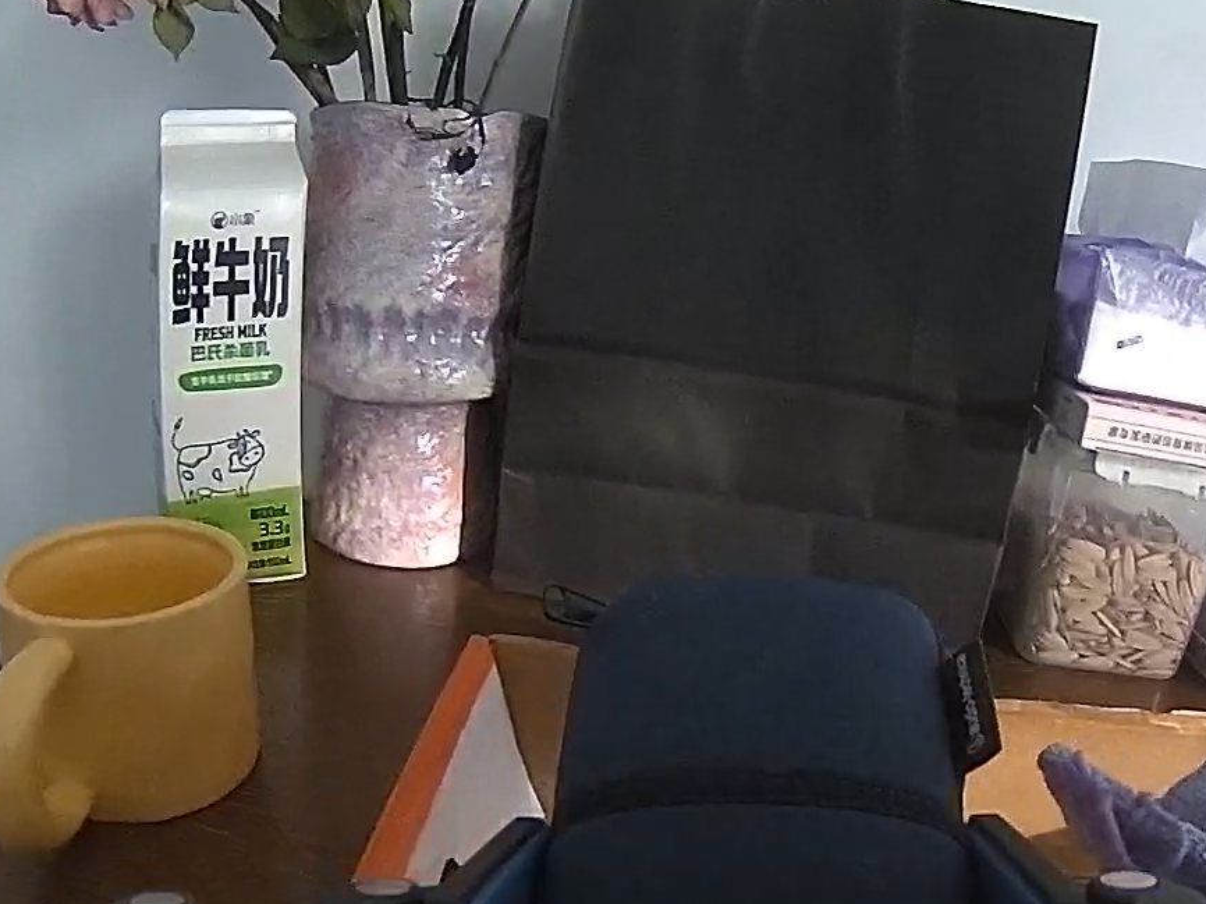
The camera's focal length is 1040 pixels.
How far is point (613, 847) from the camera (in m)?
0.129
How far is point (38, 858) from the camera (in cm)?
27.1
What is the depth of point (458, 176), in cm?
45.3
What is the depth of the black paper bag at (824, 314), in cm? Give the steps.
True size ≈ 25.5 cm
Edges: (521, 269), (1047, 348)
Apparent size = √((1047 − 521)² + (348 − 269)²) = 532 px
Depth = focal length × true size ÷ apparent size = 1040 × 25.5 ÷ 532 = 49.8 cm
